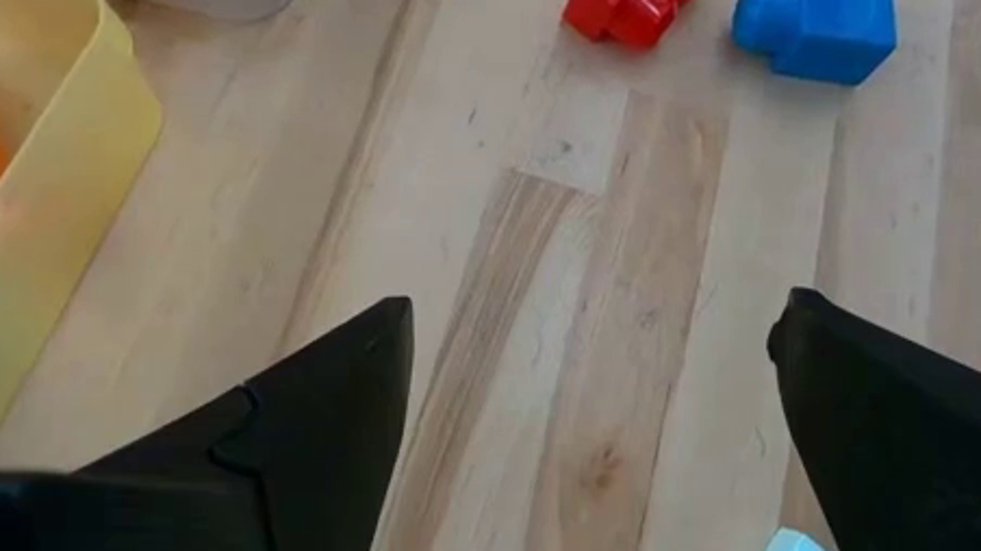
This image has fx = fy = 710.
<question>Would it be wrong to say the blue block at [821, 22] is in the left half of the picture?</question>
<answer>Yes</answer>
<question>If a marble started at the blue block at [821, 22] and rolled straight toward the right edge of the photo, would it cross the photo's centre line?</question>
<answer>No</answer>
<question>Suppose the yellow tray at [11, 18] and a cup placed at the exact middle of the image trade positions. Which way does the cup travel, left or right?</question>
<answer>Left</answer>
